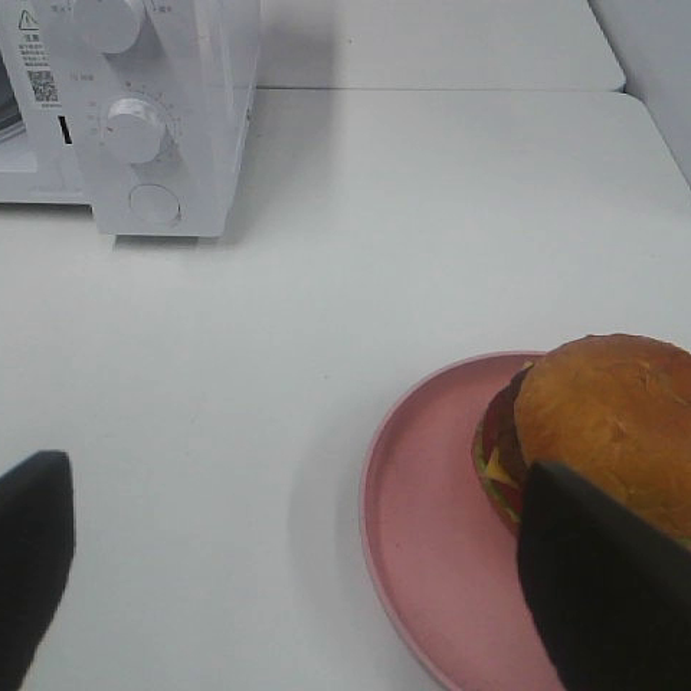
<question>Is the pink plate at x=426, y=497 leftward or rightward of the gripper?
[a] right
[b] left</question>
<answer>a</answer>
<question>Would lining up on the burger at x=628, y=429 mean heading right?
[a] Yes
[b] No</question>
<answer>a</answer>
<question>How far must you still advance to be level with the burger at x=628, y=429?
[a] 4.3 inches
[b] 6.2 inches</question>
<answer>b</answer>
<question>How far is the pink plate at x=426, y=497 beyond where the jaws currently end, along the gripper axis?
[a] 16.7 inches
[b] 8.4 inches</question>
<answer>b</answer>
